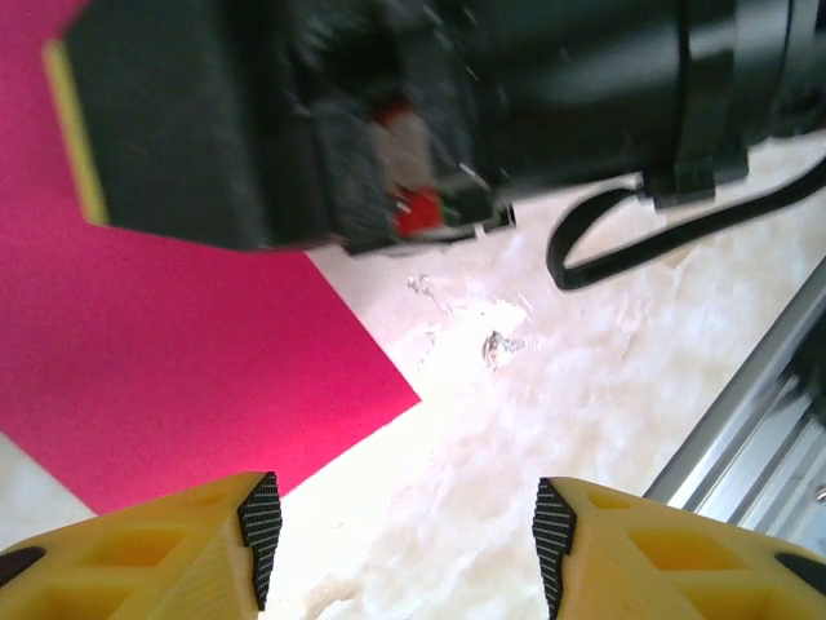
remaining gripper advance to the pink sheet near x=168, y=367 (inches):
2.4
lateral correction for the pink sheet:
left
